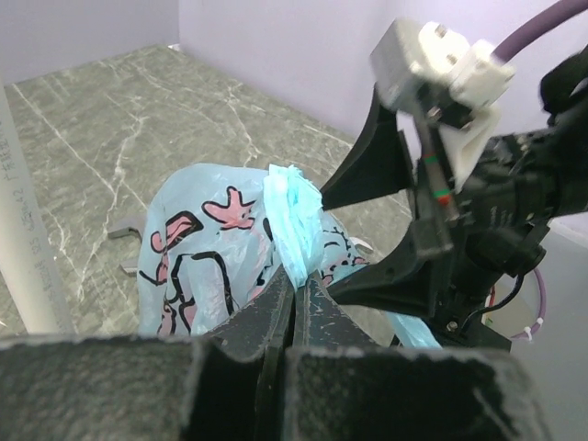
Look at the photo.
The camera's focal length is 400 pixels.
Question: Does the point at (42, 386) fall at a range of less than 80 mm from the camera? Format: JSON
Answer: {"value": true}

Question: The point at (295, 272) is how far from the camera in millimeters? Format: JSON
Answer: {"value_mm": 115}

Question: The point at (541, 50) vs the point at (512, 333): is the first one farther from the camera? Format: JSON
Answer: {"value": true}

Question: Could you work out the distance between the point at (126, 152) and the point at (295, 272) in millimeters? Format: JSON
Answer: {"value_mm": 557}

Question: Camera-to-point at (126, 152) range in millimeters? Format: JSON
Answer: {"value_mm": 601}

